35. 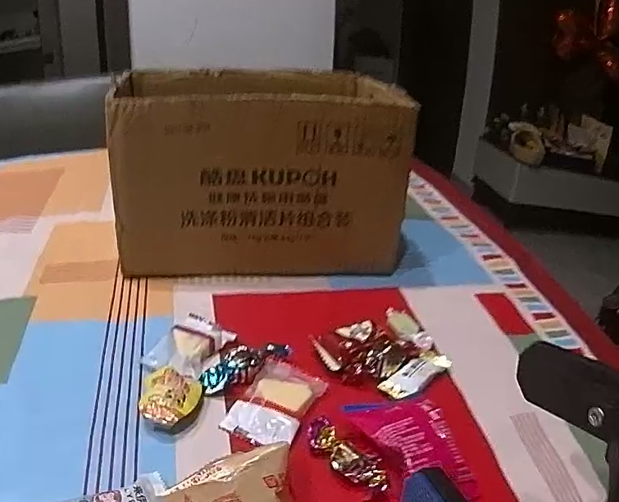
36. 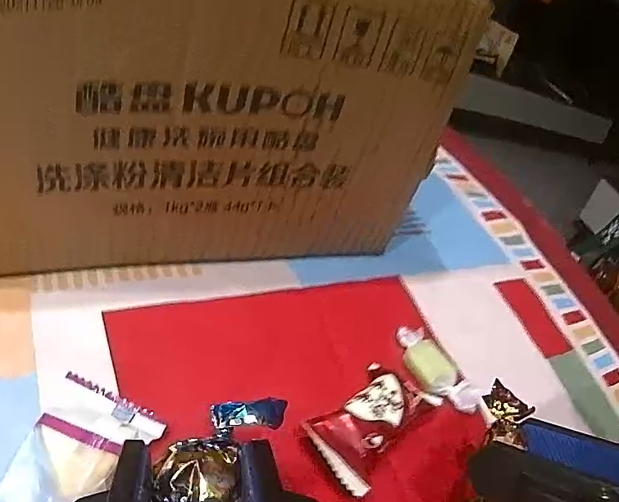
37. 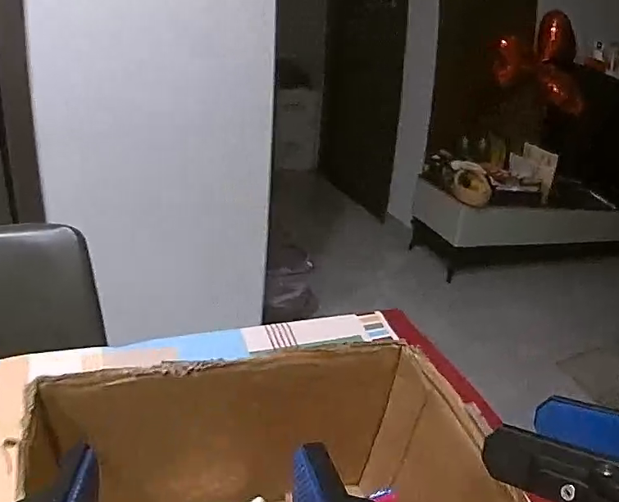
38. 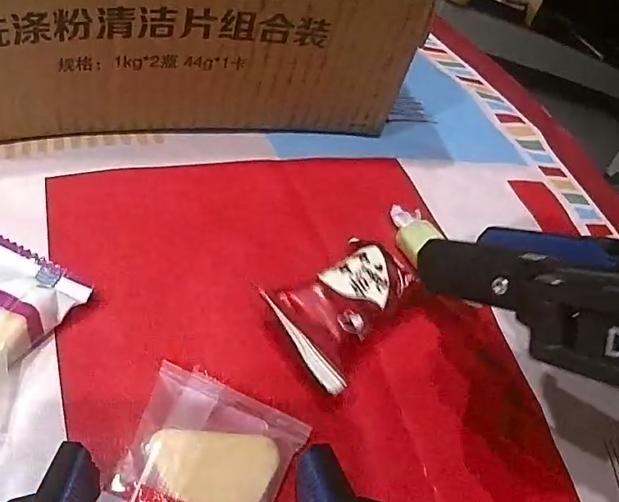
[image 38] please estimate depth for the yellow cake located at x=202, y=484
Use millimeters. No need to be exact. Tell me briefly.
Somewhere near 109mm.
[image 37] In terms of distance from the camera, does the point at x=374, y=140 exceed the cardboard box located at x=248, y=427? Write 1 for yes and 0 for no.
1
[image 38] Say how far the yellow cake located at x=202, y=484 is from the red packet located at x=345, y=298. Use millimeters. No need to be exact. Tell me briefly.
Estimated: 67mm.
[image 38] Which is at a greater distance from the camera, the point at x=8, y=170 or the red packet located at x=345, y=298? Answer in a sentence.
The point at x=8, y=170 is farther.
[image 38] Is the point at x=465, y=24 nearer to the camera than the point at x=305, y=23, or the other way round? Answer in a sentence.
The nearer one is the point at x=305, y=23.
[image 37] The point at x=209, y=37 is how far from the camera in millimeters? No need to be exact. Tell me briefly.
1131mm, roughly.
